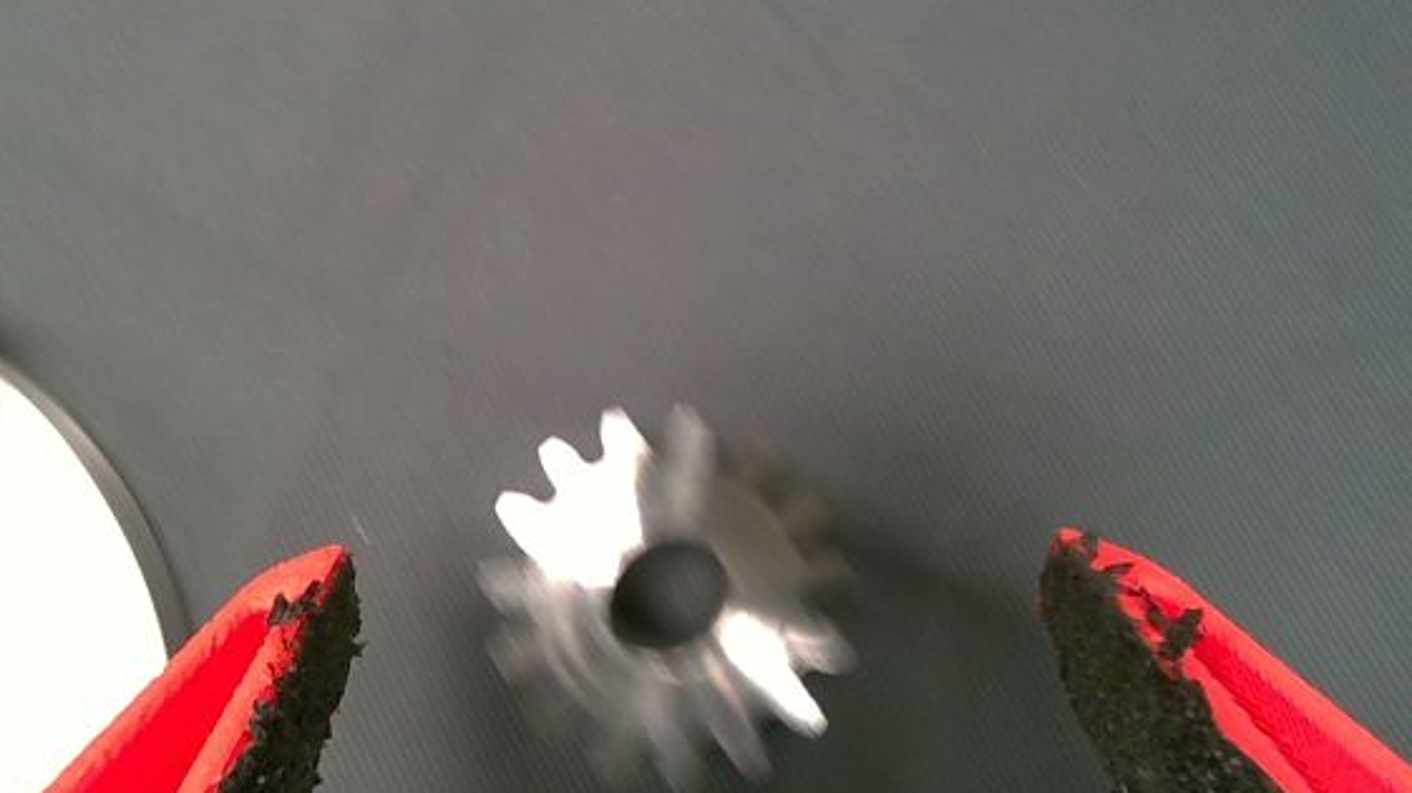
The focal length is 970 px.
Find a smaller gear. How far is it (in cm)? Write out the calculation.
Position in the image: (670, 600)
Endpoints: (546, 472), (808, 733)
Span in pixels = sqrt((808 - 546)^2 + (733 - 472)^2) = 370 px
Physical span ≈ 5.0 cm
Distance = focal length * physical span / span in pixels = 970 * 5.0 / 370 = 13.1 cm
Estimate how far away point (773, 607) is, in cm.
13.1
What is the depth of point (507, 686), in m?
0.130
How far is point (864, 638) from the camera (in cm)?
13.2
